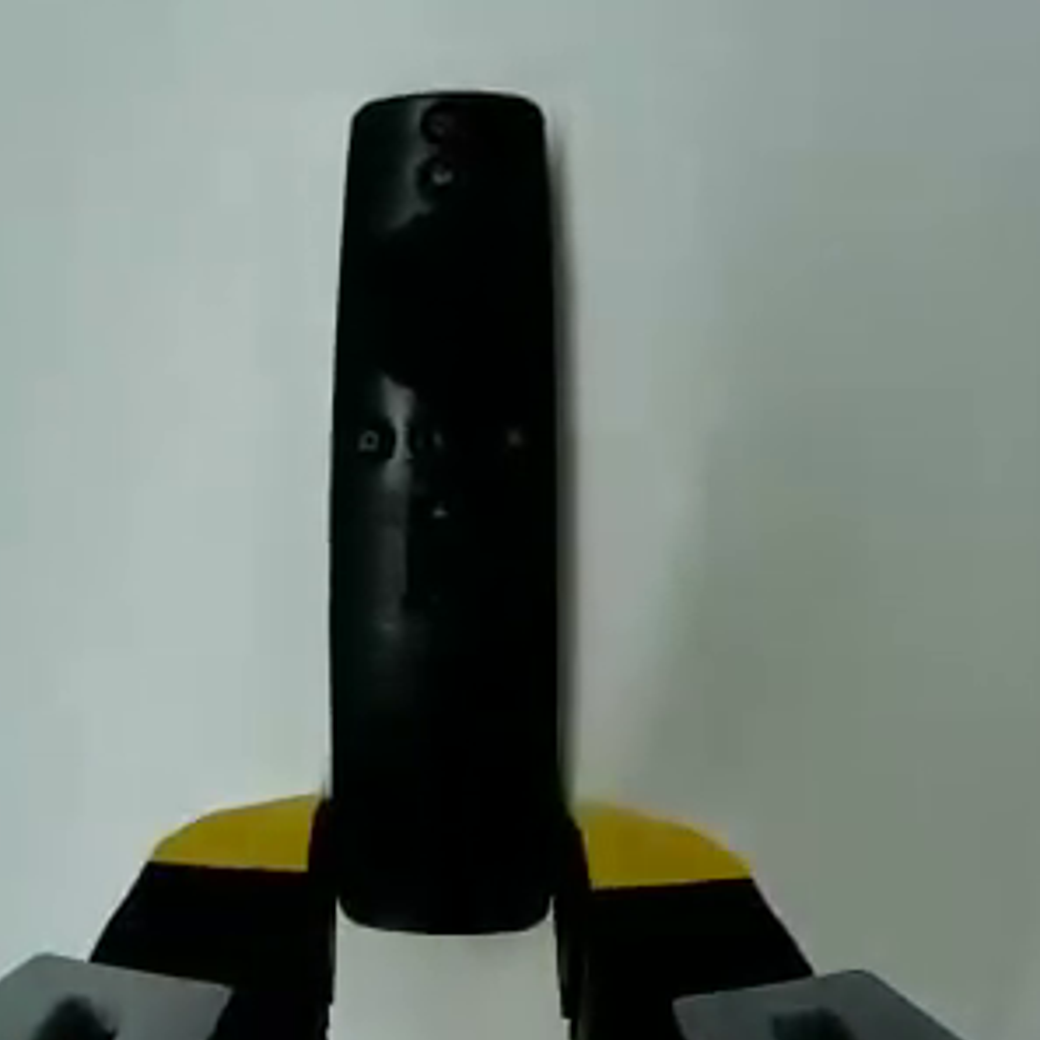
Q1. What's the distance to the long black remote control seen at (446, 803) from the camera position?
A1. 10.3 cm

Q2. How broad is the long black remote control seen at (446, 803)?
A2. 3.5 cm

